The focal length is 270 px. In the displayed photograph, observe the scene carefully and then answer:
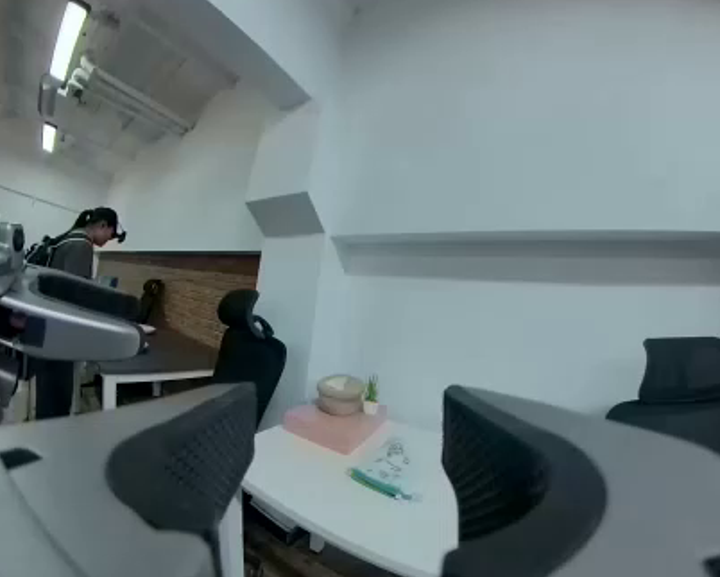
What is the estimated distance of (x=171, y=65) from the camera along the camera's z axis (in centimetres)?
170.2

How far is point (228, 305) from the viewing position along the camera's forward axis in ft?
3.471

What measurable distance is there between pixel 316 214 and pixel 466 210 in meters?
0.590

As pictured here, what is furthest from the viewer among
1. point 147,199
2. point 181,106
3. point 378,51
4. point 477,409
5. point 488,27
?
point 147,199

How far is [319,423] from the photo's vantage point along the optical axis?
0.781 m

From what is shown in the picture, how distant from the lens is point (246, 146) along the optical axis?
1.654 m

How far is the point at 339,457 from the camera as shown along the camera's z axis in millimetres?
701

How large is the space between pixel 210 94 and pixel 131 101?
0.817m

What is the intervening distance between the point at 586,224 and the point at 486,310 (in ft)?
1.482

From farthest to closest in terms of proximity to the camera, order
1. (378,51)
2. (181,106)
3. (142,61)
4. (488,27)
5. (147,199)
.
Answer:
(147,199), (181,106), (142,61), (378,51), (488,27)

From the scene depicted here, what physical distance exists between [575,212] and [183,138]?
3320mm

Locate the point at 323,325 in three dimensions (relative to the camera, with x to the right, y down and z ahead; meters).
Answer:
(-0.157, 0.159, 1.155)

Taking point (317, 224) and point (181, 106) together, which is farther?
point (181, 106)

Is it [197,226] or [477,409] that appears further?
[197,226]

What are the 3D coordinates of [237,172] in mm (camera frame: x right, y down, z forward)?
(-846, -783, 1646)

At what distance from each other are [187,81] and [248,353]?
2.755 meters

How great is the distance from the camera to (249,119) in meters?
1.705

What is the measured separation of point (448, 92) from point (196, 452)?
1.314 metres

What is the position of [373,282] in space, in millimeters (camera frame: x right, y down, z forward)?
(60, -27, 1199)

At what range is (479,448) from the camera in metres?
0.069

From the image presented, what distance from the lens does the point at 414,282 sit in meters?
1.108

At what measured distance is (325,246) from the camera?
1.139 meters
